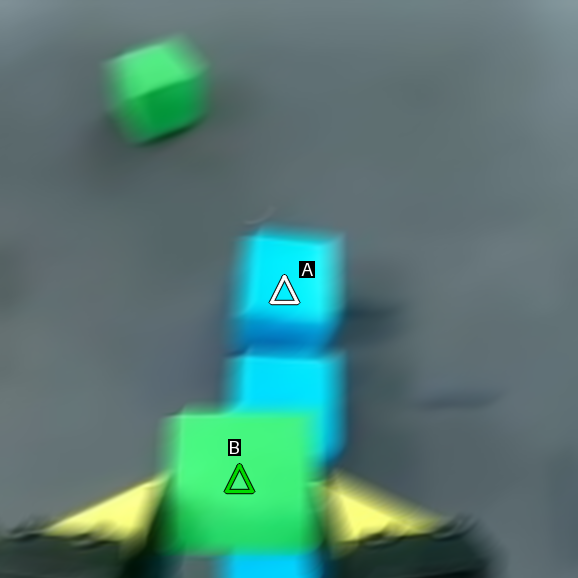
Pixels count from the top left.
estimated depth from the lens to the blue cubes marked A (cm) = 16.3
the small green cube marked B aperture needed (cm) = 2.9
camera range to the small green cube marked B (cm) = 9.7
